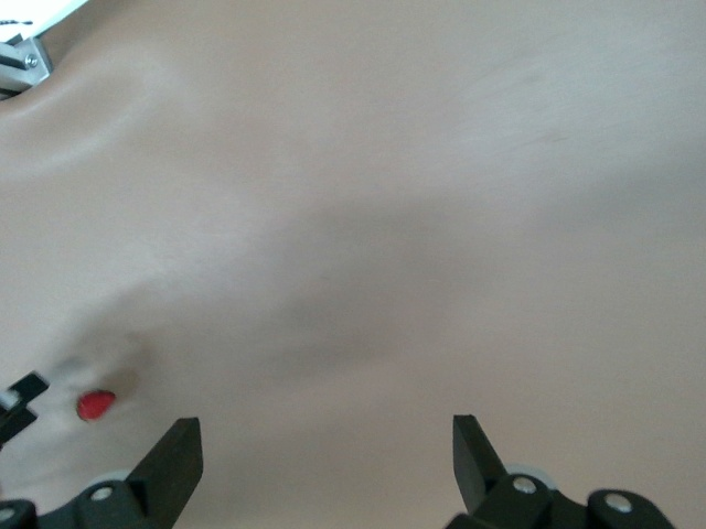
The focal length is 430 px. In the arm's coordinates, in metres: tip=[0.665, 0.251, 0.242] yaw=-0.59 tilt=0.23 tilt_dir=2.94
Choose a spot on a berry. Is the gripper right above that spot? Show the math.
Berry: at (96, 403)
Going straight down, the gripper lands at: (397, 276)
Offset right in the picture ≈ -0.336 m
Offset up in the picture ≈ -0.152 m
Picture right, in the arm's axes = (cos(yaw), sin(yaw)) = (cos(-0.59), sin(-0.59)) = (0.831, -0.556)
Picture up, in the arm's axes = (-sin(yaw), cos(yaw)) = (0.556, 0.831)
Move = offset right · picture right + offset up · picture up = -0.336 · (0.831, -0.556) + (-0.152) · (0.556, 0.831) = (-0.364, 0.061) m
New position = tip + move = (0.665, 0.251) + (-0.364, 0.061) = (0.301, 0.312) m
Distance to move = √((-0.364)² + 0.061²) = 0.369 m
Lined up (within 0.02 m)? 0.369 ≥ 0.02, so no
